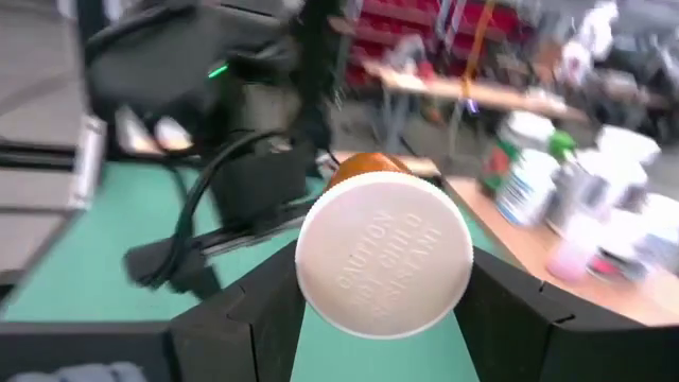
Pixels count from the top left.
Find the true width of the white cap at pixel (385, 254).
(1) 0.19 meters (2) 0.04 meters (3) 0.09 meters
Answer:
2
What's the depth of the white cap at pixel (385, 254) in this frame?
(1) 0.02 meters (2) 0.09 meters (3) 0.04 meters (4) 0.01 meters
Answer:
2
